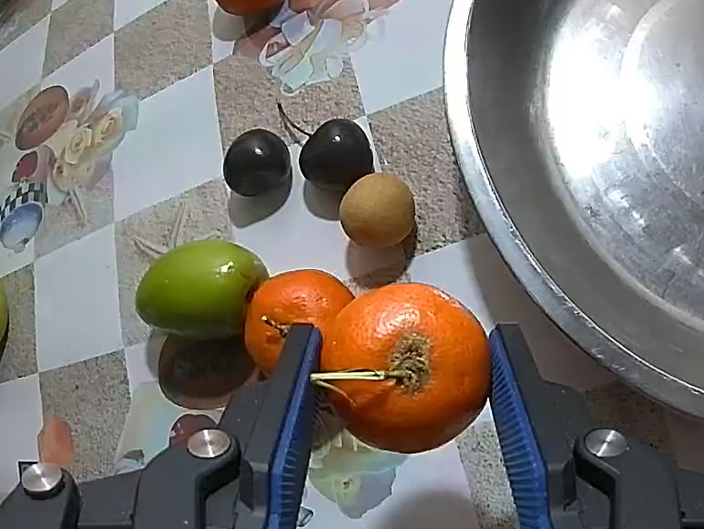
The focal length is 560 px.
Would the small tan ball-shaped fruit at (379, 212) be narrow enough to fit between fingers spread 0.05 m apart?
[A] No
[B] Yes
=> B
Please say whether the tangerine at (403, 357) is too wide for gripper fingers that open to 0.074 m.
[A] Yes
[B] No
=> B
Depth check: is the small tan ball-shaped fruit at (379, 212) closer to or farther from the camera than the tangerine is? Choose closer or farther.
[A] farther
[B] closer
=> A
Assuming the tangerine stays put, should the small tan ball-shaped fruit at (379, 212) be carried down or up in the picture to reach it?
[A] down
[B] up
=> A
